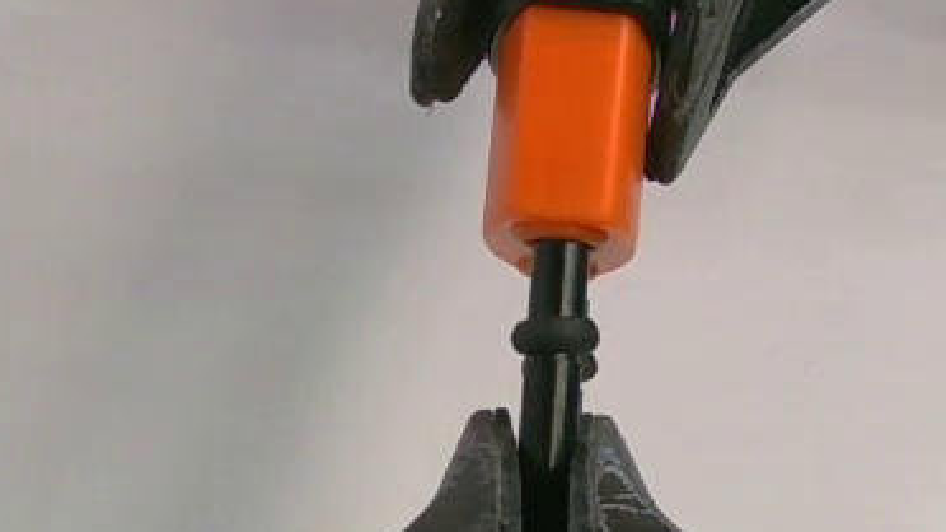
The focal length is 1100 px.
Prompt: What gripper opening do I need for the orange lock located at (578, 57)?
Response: Something like 1.8 centimetres.

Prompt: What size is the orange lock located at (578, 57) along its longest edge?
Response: Estimated 2.7 centimetres.

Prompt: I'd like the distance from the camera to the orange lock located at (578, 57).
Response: Its depth is about 12.7 centimetres.

